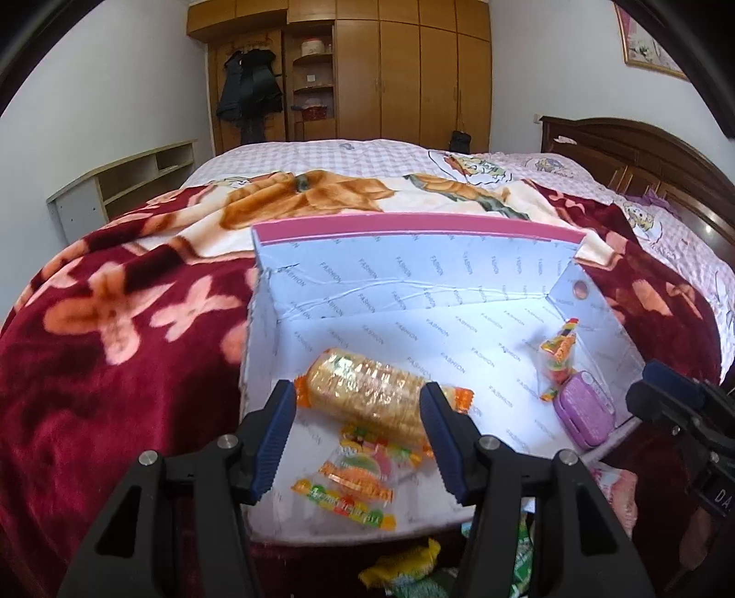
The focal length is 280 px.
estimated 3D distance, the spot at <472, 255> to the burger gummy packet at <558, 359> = 4 inches
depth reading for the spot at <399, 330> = 9 inches
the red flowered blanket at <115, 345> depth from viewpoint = 8 inches
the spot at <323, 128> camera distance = 93 inches
